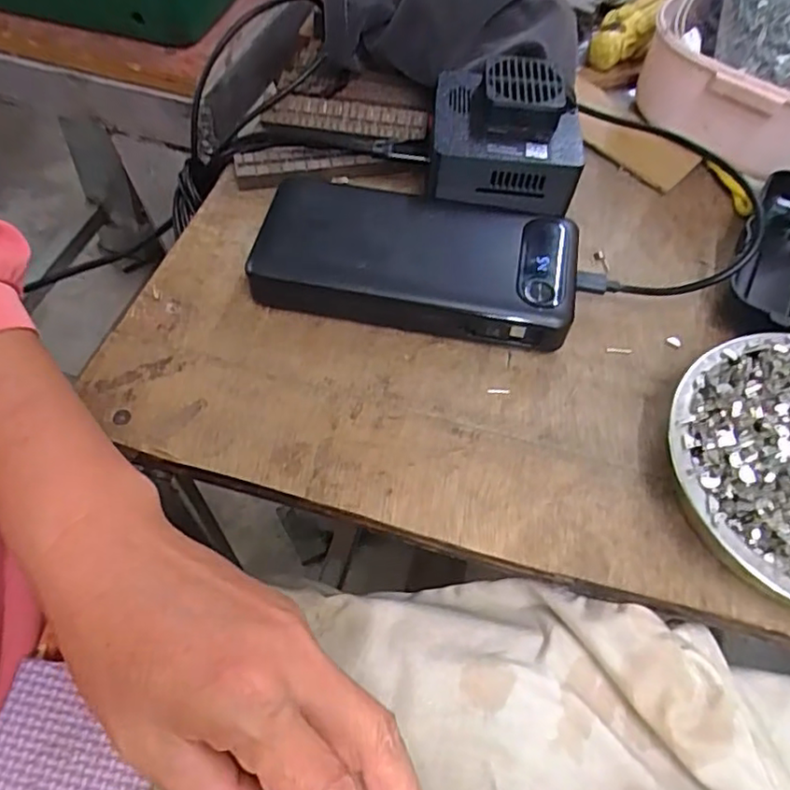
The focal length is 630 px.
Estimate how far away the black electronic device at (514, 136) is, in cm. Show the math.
Opposite edges: (506, 55), (506, 211)
Physical span: about 8.0 cm
Apparent span = 211 - 55 = 156 px
Distance from the camera = focal length * physical span / apparent span = 630 * 8.0 / 156 = 32.3 cm
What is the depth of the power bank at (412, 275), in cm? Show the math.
Opposite edges: (256, 239), (575, 289)
Physical span: about 15.9 cm
Apparent span = sqrt((575 - 256)^2 + (289 - 239)^2) = 323 px
Distance from the camera = focal length * physical span / apparent span = 630 * 15.9 / 323 = 31.0 cm
